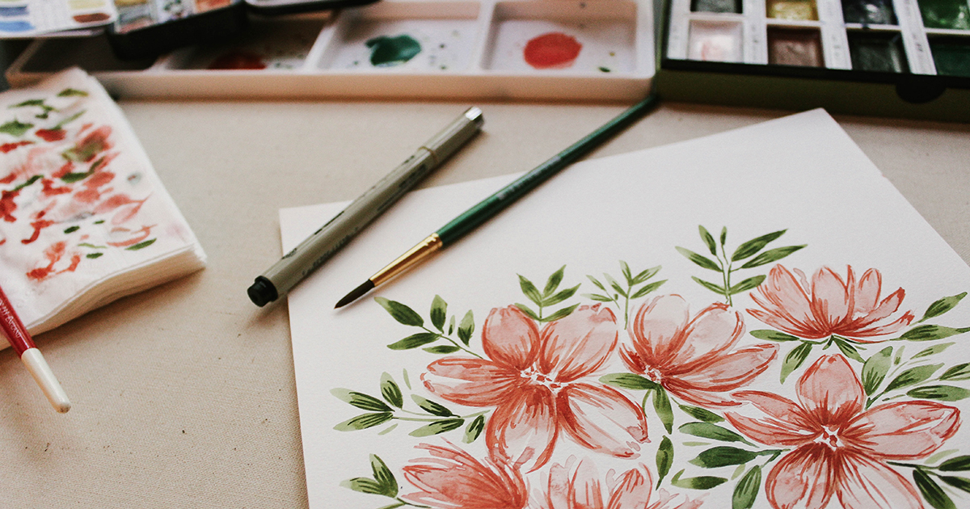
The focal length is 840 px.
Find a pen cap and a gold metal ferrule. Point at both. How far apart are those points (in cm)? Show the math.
Pen cap: at (455, 135), depth: about 39.3 cm
Gold metal ferrule: at (408, 258), depth: about 34.5 cm
Gap across the image: about 6.1 cm
Depth gap = 39.3 - 34.5 = 4.8 cm
Total distance = sqrt(gap across the image^2 + depth gap^2) = sqrt(6.1^2 + 4.8^2) = 7.8 cm
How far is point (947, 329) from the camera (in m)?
0.30
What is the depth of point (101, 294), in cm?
34.6
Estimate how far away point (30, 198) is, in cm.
38.2
